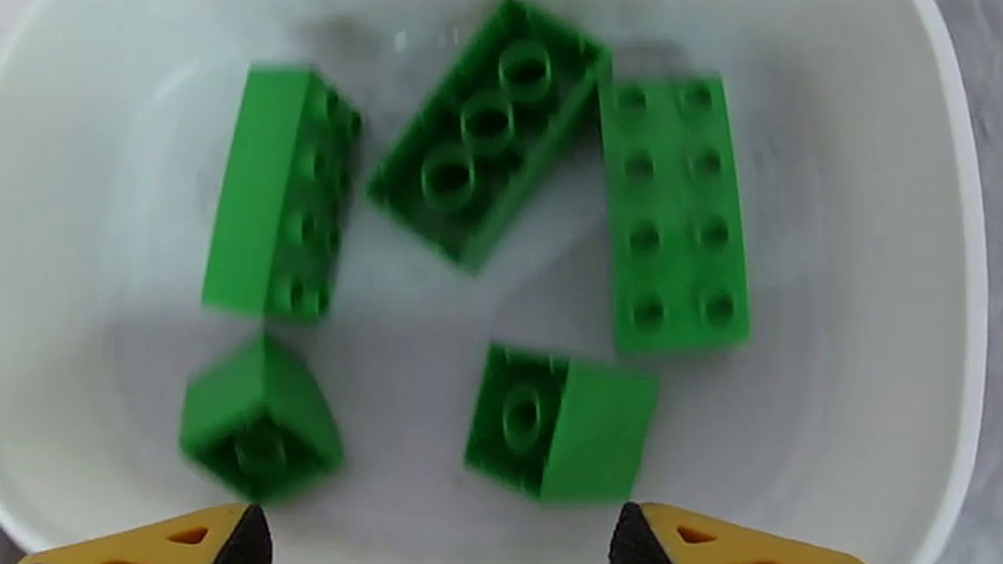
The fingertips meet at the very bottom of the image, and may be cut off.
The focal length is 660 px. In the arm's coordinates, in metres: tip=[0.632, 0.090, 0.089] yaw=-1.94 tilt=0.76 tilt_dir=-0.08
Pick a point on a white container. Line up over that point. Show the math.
White container: pixel (34, 130)
Where the gripper would land: (505, 488)
Error right in the image ≈ -0.135 m
Error up in the image ≈ 0.094 m
Image right, in the arm's axes = (cos(yaw), sin(yaw)) = (cos(-1.94), sin(-1.94)) = (-0.361, -0.933)
Image up, in the arm's axes = (-sin(yaw), cos(yaw)) = (0.933, -0.361)
Move = error right × image right + error up × image up = -0.135 × (-0.361, -0.933) + 0.094 × (0.933, -0.361) = (0.136, 0.092) m
Goal = tip + move = (0.632, 0.090) + (0.136, 0.092) = (0.768, 0.182) m
Length of the move = √(0.136² + 0.092²) = 0.164 m
Already lined up (within 0.02 m)? 0.164 ≥ 0.02, so no
